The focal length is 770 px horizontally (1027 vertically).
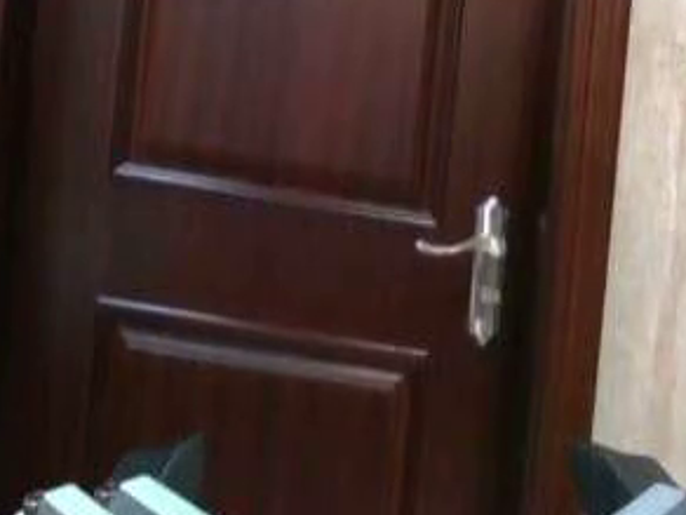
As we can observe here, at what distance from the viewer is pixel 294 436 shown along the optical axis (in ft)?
3.289

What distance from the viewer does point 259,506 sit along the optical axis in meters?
1.005

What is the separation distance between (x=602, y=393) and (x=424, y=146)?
31.7 cm

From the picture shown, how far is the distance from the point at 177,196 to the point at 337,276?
0.222m

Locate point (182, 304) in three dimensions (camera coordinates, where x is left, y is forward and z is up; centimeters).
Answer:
(21.0, 99.7, -4.5)

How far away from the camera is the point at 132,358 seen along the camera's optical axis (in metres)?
0.999

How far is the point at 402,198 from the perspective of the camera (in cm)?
99.2

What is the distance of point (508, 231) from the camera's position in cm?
98.8

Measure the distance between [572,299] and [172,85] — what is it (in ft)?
1.770

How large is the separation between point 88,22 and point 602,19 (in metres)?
0.645

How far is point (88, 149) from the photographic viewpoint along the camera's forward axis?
98.9 cm

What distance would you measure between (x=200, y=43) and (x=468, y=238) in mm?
398

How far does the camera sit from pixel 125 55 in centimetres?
98.6

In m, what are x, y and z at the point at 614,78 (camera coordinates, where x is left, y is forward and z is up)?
(-0.315, 0.873, 0.156)

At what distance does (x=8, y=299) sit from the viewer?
971mm

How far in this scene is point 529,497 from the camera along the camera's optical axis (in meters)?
0.905

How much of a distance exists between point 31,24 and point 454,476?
0.696 meters

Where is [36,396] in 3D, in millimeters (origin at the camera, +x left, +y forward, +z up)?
(399, 998, -134)
